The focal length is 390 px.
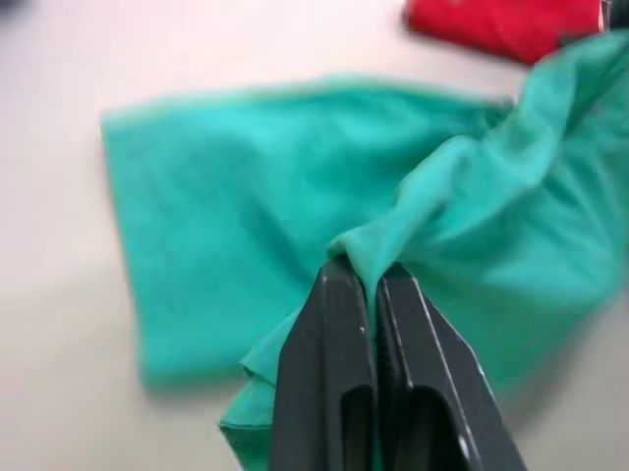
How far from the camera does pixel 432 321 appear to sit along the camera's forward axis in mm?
68

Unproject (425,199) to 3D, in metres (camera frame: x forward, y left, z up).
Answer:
(0.100, -0.029, 0.009)

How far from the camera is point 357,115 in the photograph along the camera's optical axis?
28.7 centimetres

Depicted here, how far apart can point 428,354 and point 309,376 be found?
0.064 ft

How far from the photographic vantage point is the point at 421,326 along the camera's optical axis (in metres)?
0.066

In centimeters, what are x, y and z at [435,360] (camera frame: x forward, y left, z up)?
(6.1, -1.9, -2.0)

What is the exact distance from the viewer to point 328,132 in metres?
0.271

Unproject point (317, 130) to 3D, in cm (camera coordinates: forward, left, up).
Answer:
(27.4, -0.3, 7.4)

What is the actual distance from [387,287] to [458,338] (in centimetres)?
1.5

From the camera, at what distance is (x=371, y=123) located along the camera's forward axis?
0.923 feet

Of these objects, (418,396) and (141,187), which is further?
(141,187)

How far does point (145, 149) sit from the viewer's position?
268 millimetres

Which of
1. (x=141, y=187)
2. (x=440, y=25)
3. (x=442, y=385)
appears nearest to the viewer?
(x=442, y=385)

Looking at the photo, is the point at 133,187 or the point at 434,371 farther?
the point at 133,187

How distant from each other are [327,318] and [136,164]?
242 mm

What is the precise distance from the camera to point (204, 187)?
24.6 centimetres

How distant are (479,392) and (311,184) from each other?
19.4 centimetres

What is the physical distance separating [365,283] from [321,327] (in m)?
0.014

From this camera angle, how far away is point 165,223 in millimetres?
238

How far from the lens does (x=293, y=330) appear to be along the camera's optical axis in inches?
2.64

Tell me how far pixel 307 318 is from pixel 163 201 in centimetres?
20.3

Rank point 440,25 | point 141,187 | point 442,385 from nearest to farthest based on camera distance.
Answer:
point 442,385 → point 141,187 → point 440,25
